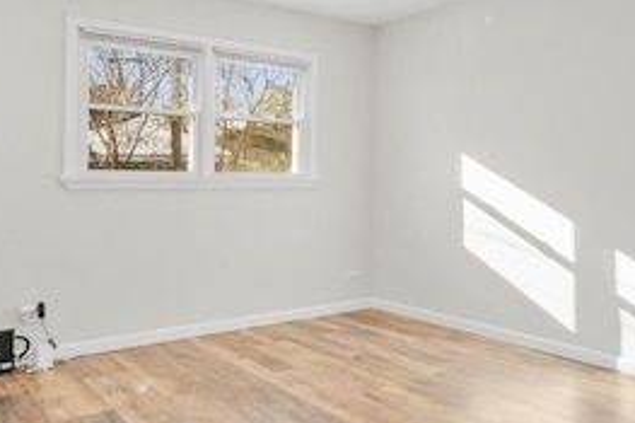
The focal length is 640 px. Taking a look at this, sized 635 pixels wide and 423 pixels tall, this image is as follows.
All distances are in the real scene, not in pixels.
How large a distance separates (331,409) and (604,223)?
1957 mm

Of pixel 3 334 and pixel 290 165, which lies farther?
pixel 290 165

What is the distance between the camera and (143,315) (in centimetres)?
475

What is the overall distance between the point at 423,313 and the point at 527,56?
7.41 feet

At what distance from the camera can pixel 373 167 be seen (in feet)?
19.1

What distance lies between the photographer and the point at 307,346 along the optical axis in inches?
179

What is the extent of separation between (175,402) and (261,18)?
3.02 m

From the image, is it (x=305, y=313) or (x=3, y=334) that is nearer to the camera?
(x=3, y=334)

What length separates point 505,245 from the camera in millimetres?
4465

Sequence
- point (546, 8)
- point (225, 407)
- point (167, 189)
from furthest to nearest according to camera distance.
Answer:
1. point (167, 189)
2. point (546, 8)
3. point (225, 407)

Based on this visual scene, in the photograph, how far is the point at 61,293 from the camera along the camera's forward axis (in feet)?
14.7

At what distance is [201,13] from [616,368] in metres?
3.80

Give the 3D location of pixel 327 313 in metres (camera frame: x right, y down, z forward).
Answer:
(0.13, 0.85, 5.56)

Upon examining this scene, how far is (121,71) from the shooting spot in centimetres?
473

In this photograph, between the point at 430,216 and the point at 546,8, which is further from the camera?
the point at 430,216

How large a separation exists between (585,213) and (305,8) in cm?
284

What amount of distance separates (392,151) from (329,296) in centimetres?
137

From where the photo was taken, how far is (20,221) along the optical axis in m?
4.36

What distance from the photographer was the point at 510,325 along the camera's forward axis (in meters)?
4.46

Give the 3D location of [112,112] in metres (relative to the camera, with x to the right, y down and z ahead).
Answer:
(-1.37, -0.71, 4.70)

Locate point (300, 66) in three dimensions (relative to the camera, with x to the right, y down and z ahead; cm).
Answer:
(-10, -124, 545)

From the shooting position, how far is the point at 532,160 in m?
4.20

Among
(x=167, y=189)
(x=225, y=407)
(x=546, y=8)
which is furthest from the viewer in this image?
(x=167, y=189)
